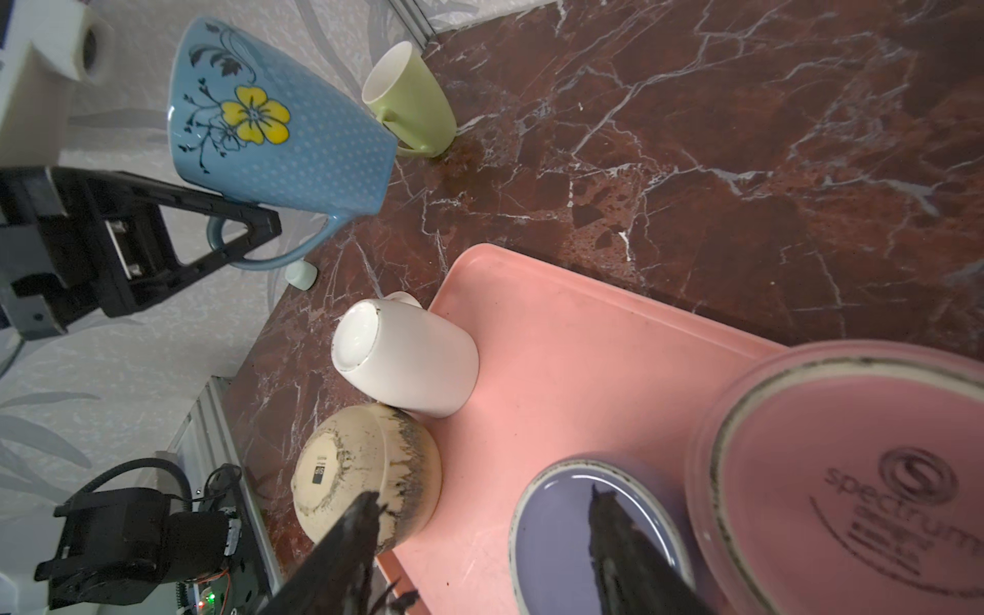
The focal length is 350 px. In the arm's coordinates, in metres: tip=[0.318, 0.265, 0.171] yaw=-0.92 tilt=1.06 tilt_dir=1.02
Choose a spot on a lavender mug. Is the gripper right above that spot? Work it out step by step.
Lavender mug: at (553, 527)
Where the gripper would land: (574, 508)
Gap right in the picture ≈ -0.010 m
Gap up in the picture ≈ -0.007 m
Picture right, in the arm's axes = (cos(yaw), sin(yaw)) = (cos(-0.92), sin(-0.92)) = (0.606, -0.796)
Picture up, in the arm's axes = (-sin(yaw), cos(yaw)) = (0.796, 0.606)
Move = gap right * picture right + gap up * picture up = -0.010 * (0.606, -0.796) + (-0.007) * (0.796, 0.606) = (-0.012, 0.004) m
New position = tip + move = (0.318, 0.265) + (-0.012, 0.004) = (0.306, 0.269) m
Distance to move = sqrt((-0.012)^2 + 0.004^2) = 0.013 m
Lined up (within 0.02 m)? 0.013 < 0.02, so yes
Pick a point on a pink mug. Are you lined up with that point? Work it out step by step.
Pink mug: at (852, 479)
Where the gripper would land: (574, 508)
Gap right in the picture ≈ 0.085 m
Gap up in the picture ≈ 0.007 m
Picture right, in the arm's axes = (cos(yaw), sin(yaw)) = (cos(-0.92), sin(-0.92)) = (0.606, -0.796)
Picture up, in the arm's axes = (-sin(yaw), cos(yaw)) = (0.796, 0.606)
Move = gap right * picture right + gap up * picture up = 0.085 * (0.606, -0.796) + 0.007 * (0.796, 0.606) = (0.057, -0.063) m
New position = tip + move = (0.318, 0.265) + (0.057, -0.063) = (0.375, 0.202) m
Distance to move = sqrt(0.057^2 + (-0.063)^2) = 0.085 m
Lined up (within 0.02 m)? 0.085 >= 0.02, so no
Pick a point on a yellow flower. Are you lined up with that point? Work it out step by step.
Yellow flower: at (255, 114)
Where the gripper would land: (574, 508)
Gap right in the picture ≈ -0.096 m
Gap up in the picture ≈ 0.159 m
Picture right, in the arm's axes = (cos(yaw), sin(yaw)) = (cos(-0.92), sin(-0.92)) = (0.606, -0.796)
Picture up, in the arm's axes = (-sin(yaw), cos(yaw)) = (0.796, 0.606)
Move = gap right * picture right + gap up * picture up = -0.096 * (0.606, -0.796) + 0.159 * (0.796, 0.606) = (0.068, 0.173) m
New position = tip + move = (0.318, 0.265) + (0.068, 0.173) = (0.386, 0.438) m
Distance to move = sqrt(0.068^2 + 0.173^2) = 0.186 m
Lined up (within 0.02 m)? 0.186 >= 0.02, so no
